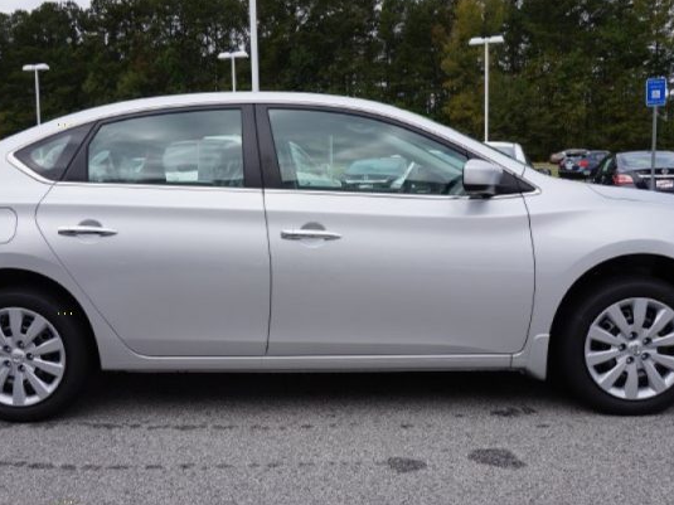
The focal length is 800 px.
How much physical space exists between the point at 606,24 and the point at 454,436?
66358mm

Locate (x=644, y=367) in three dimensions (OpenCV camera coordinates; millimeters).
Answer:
(1562, 583, 4109)

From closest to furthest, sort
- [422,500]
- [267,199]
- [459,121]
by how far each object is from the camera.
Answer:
[422,500], [267,199], [459,121]

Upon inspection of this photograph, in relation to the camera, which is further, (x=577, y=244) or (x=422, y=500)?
(x=577, y=244)

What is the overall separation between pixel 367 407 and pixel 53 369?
1657 mm

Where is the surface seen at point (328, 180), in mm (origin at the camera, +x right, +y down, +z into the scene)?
(-46, -369, 4093)

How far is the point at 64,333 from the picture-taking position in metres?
3.97

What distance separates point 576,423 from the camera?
405 cm

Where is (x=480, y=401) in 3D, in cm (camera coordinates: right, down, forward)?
(79, 82, 443)

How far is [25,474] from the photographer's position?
342 centimetres

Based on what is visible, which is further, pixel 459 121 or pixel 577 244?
pixel 459 121

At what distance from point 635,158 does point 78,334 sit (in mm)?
14866

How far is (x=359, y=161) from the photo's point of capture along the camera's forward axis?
13.6 ft

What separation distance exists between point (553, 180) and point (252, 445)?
2042 millimetres

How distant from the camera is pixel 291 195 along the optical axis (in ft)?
13.1

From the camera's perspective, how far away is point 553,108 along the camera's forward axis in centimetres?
6348

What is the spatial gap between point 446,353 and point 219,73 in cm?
7723

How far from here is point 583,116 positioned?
62.5m

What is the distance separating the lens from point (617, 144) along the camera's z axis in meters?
62.4

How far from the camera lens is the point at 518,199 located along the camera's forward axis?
4.08 m

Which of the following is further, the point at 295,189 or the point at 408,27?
the point at 408,27

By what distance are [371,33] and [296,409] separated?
7553 centimetres

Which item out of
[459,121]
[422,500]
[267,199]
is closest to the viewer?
[422,500]
